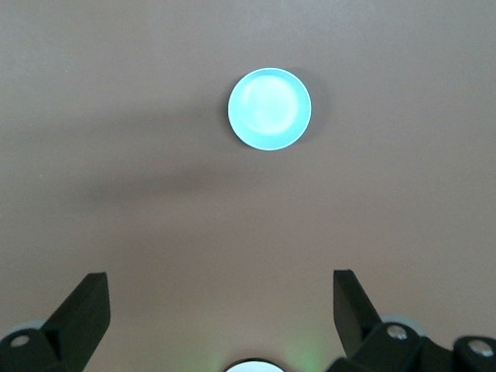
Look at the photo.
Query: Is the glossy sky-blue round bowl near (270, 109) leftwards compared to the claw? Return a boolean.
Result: False
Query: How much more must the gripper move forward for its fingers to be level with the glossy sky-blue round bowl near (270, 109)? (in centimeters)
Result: 43.6 centimeters.
